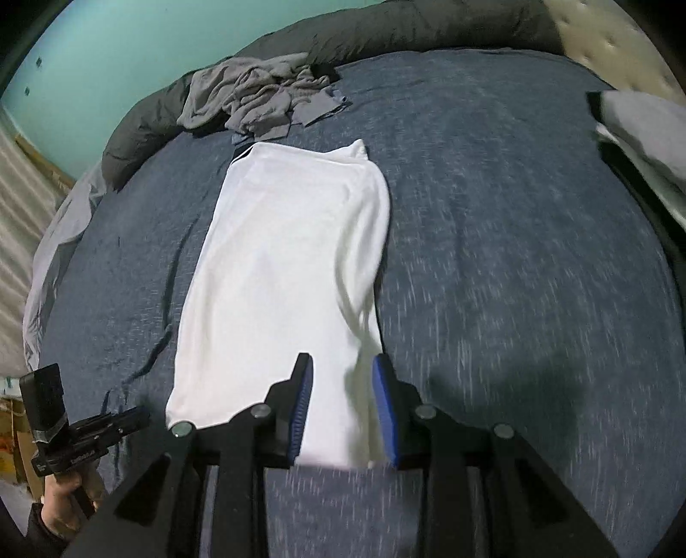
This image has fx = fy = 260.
Which is the more distant of the white garment seen at column 282, row 266 and the blue bedcover seen at column 514, row 257? Reply in plain English. -> The white garment is further away.
Which is the more distant of point column 159, row 476 and point column 254, row 189? Reply in plain English. -> Point column 254, row 189 is further away.
Which is the more distant of point column 391, row 130 and point column 336, row 83? Reply in plain English. -> Point column 336, row 83 is further away.
